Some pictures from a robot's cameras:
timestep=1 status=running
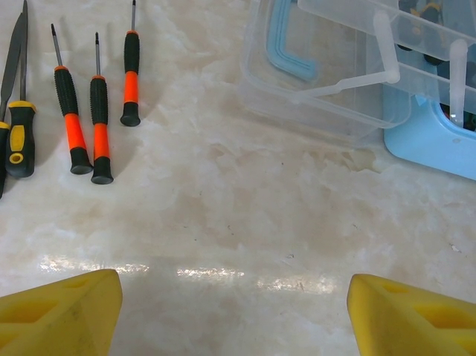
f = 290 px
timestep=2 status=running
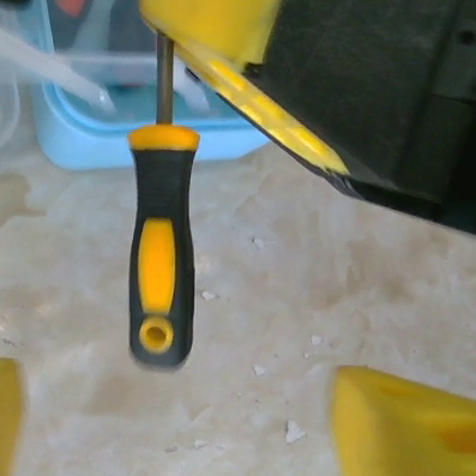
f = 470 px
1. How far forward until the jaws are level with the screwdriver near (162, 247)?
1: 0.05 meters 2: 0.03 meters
2: 0.03 meters
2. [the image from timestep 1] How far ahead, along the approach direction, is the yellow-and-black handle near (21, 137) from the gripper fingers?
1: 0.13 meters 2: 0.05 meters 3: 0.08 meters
1: 0.13 meters
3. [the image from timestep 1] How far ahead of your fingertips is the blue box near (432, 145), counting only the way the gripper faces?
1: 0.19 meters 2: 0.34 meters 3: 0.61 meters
1: 0.19 meters
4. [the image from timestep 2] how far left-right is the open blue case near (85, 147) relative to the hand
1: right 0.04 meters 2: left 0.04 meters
2: left 0.04 meters
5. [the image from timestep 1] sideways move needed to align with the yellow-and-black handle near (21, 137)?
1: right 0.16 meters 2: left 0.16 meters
2: left 0.16 meters
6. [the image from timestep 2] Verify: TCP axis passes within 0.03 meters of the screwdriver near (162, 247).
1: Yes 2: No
1: Yes
